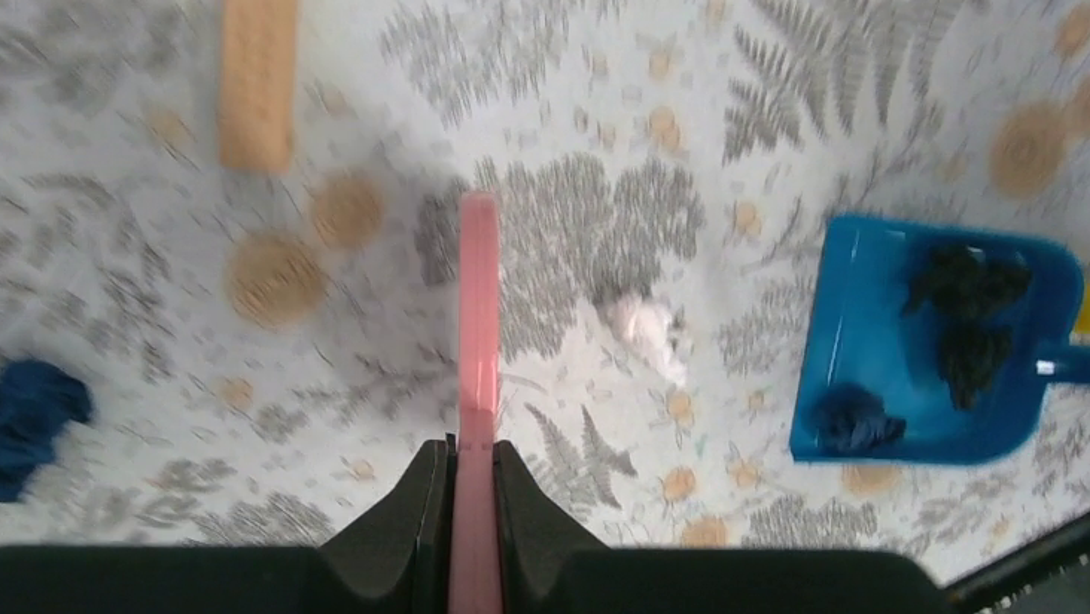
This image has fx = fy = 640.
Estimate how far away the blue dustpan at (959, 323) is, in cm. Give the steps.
Real span ~ 12.1 cm
Endpoints: (943, 464), (971, 230)
Span in the image = sqrt((971 - 943)**2 + (464 - 230)**2) = 236 px
Depth = focal length * real span / span in the image = 640 * 12.1 / 236 = 32.8 cm
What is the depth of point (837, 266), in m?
0.311
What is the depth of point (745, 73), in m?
0.278
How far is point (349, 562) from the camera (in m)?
0.075
